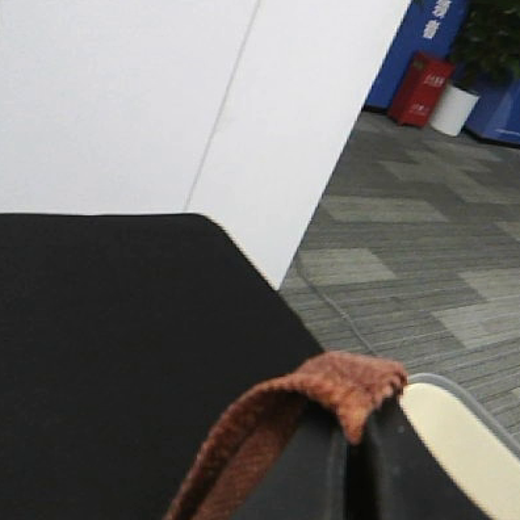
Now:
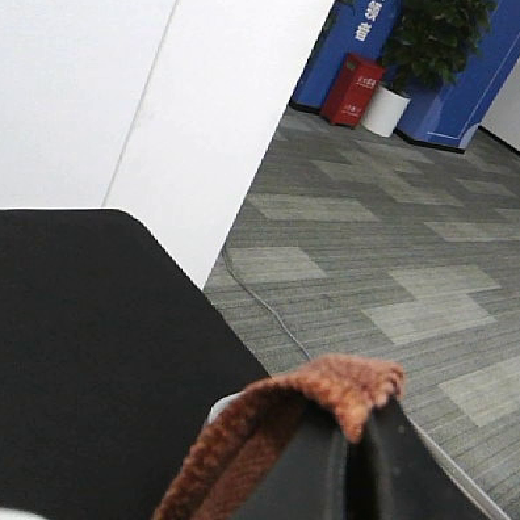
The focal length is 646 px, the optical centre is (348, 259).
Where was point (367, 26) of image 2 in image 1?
[435, 24]
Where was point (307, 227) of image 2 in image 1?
[376, 228]
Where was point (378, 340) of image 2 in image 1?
[450, 344]
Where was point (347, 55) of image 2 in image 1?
[414, 54]
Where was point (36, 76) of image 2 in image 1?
[123, 83]
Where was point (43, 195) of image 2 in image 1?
[129, 199]
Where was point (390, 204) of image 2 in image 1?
[459, 203]
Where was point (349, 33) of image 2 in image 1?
[417, 31]
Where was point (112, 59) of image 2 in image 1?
[194, 64]
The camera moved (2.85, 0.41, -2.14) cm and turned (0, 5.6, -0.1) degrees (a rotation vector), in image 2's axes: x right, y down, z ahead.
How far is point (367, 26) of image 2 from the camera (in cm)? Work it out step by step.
In image 1: (435, 24)
Lens distortion: small
Without the rotation = (435, 24) rotated by (0, -5.6, 0.1) degrees = (372, 26)
Shift in x = 372 - 367 = 5 px, too small to triangulate
Depth by eye ≈ 473.3 cm
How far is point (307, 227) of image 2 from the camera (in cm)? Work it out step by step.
In image 1: (376, 228)
Lens distortion: small
Without the rotation = (376, 228) rotated by (0, -5.6, 0.1) degrees = (313, 228)
Shift in x = 313 - 307 = 6 px, too small to triangulate
Depth by eye ≈ 326.5 cm
